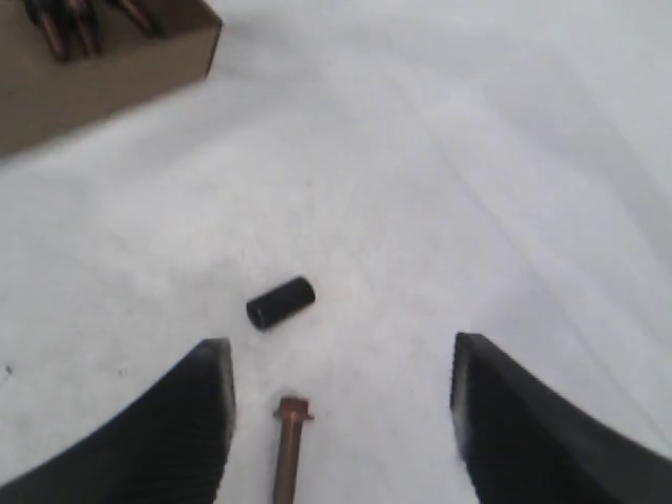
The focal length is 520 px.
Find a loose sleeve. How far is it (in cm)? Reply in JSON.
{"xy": [280, 302], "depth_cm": 29.6}
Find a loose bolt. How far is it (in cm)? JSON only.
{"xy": [291, 453], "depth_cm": 26.0}
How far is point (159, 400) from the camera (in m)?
0.088
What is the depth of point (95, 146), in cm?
29.6
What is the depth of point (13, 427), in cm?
22.0
